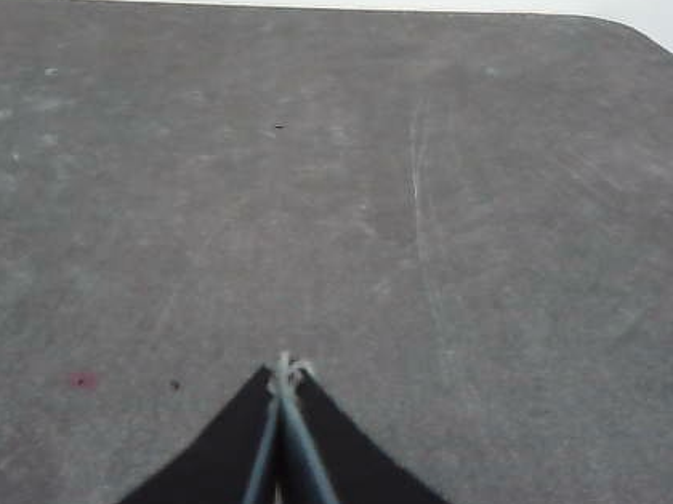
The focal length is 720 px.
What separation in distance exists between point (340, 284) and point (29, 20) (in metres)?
0.454

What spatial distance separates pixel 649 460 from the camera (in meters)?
0.282

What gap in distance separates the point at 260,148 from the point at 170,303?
0.544ft

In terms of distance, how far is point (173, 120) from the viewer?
488 millimetres

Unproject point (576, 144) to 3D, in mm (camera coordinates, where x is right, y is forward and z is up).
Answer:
(165, 511, 74)

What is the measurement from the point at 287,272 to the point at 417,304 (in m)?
0.065

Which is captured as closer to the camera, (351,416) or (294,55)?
(351,416)

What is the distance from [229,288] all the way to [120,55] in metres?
0.325

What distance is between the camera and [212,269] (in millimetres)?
353

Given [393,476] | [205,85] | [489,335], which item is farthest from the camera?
[205,85]

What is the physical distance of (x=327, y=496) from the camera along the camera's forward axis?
0.086 meters

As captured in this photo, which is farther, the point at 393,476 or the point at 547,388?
the point at 547,388

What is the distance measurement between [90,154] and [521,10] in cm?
50.2

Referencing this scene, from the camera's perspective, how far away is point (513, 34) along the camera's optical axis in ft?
2.342

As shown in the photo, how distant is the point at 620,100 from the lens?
590mm

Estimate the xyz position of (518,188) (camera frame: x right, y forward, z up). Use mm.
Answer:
(111, 452, 39)

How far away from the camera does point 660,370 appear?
1.066 feet

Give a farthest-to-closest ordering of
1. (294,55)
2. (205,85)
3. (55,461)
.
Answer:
(294,55), (205,85), (55,461)

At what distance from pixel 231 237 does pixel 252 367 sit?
0.320 feet

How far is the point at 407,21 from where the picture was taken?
72.2 cm

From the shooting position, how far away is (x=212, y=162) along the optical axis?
0.445 m

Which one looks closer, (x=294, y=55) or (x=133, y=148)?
(x=133, y=148)

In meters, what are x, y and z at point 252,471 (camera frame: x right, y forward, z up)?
(-0.010, 0.089, -0.027)
